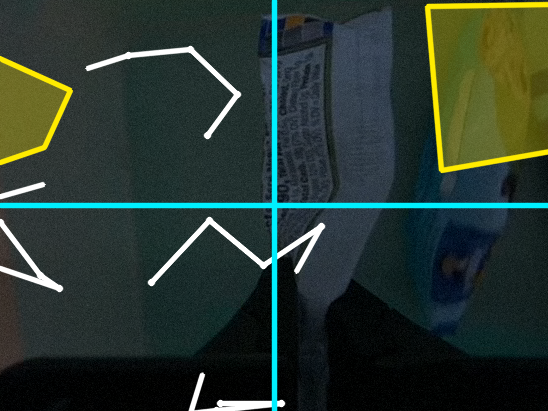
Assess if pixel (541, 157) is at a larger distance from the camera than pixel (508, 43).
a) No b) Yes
b
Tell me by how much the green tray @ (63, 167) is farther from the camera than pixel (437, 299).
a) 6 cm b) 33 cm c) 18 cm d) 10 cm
a
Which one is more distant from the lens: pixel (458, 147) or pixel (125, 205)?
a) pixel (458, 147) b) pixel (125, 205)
b
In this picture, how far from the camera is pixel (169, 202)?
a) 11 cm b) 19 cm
b
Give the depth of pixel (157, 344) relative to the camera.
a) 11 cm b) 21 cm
b
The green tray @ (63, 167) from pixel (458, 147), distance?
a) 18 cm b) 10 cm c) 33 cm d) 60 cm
a
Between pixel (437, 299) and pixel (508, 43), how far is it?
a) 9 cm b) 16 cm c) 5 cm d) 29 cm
a
